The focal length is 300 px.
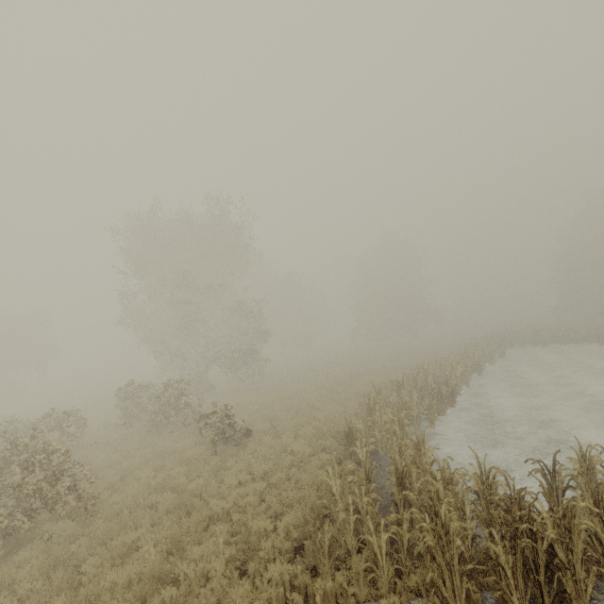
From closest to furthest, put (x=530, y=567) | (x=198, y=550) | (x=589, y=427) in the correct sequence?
1. (x=530, y=567)
2. (x=198, y=550)
3. (x=589, y=427)

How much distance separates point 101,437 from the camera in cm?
1714

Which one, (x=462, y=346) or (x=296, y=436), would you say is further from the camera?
(x=462, y=346)

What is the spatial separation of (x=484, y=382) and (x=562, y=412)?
6600mm

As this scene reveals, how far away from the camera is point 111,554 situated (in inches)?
278

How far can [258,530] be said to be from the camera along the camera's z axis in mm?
7254

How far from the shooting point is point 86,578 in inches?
259

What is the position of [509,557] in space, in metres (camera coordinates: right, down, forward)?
(3.15, 3.88, 4.59)

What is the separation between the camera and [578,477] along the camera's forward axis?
6859mm

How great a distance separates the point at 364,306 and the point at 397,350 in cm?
1216

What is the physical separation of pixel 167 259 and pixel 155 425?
14.7 meters

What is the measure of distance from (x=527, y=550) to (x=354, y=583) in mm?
3011

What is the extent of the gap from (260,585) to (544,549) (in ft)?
16.0

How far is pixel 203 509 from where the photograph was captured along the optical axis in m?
8.24

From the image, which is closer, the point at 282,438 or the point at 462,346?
the point at 282,438

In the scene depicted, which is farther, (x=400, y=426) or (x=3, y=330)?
(x=3, y=330)

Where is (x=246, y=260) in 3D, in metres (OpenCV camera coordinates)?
(-5.04, -3.83, 27.56)

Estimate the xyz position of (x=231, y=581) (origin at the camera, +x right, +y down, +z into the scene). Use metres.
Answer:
(-1.39, 5.53, 5.97)

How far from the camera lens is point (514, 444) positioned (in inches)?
445

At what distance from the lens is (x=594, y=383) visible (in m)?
17.9

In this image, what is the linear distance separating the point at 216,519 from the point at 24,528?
5.00m

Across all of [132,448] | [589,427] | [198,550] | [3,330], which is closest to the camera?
[198,550]

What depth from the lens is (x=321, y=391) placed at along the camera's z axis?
21078 mm
